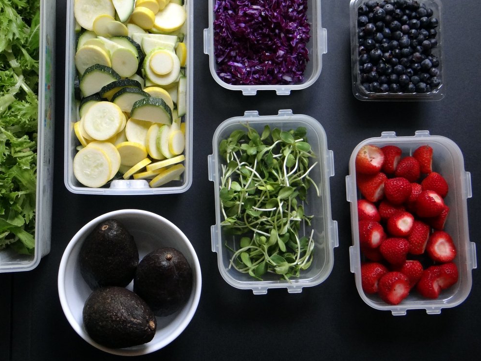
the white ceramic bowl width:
0.175 m
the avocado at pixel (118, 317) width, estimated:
0.068 m
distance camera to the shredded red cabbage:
0.829 m
